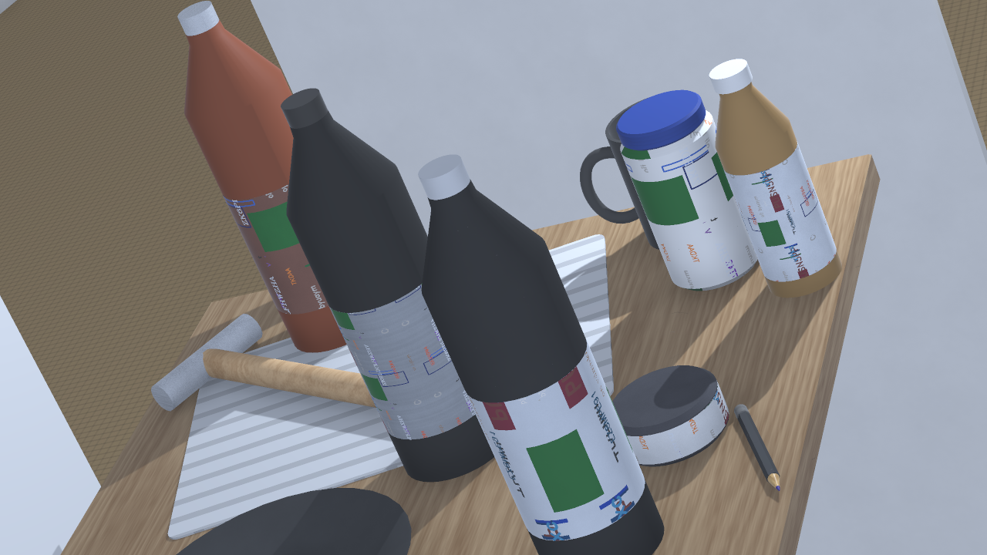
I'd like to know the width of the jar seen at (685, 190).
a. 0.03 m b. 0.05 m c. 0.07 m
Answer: c
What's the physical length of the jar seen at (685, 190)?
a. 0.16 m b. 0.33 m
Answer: a
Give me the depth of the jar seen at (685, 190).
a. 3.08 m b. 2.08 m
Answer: b
